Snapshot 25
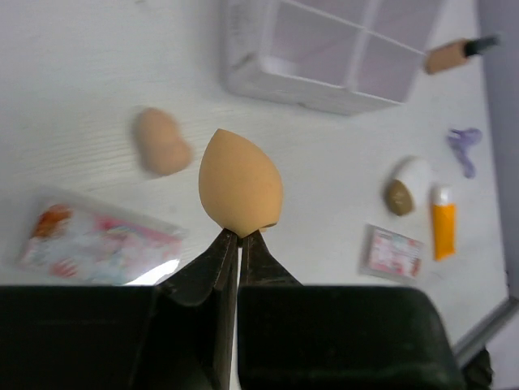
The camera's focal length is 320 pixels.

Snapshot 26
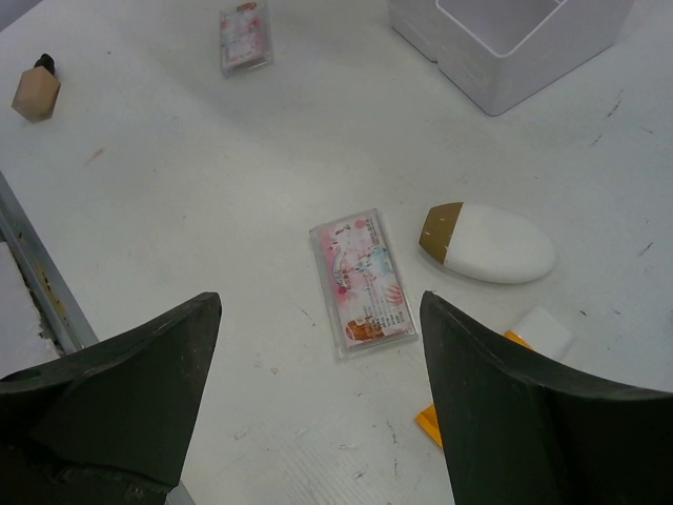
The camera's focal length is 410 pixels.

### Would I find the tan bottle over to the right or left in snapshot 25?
right

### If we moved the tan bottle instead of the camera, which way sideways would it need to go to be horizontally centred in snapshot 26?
right

